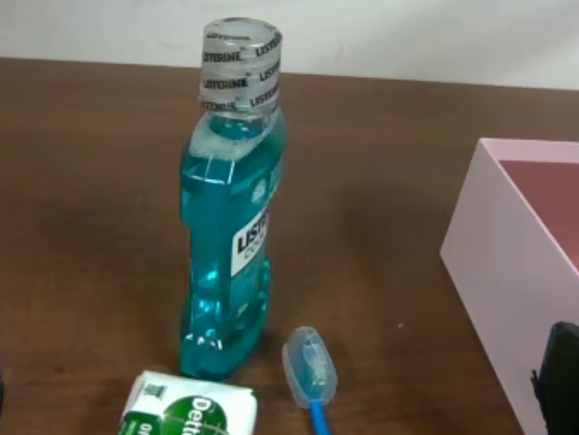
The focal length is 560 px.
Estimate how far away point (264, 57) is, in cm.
21.4
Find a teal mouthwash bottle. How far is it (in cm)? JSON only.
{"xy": [236, 140], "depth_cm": 22.4}
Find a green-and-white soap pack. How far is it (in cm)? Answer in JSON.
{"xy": [188, 422], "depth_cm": 22.9}
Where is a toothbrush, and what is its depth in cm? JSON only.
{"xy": [305, 361], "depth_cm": 27.6}
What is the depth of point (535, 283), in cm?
28.5
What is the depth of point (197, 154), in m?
0.22
